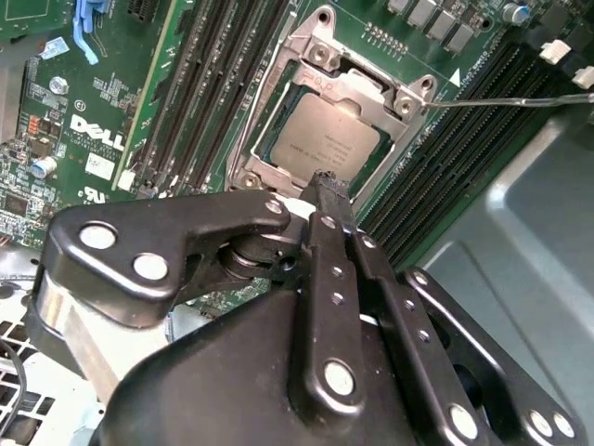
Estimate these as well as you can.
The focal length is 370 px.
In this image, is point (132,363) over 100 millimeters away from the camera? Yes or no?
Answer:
no
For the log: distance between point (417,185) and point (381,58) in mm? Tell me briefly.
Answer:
Approximately 68 millimeters.
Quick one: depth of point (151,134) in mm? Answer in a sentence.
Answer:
The camera is 175 millimeters from point (151,134).
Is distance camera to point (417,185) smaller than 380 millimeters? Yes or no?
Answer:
yes
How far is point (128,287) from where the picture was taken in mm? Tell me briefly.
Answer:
64 millimeters or so.
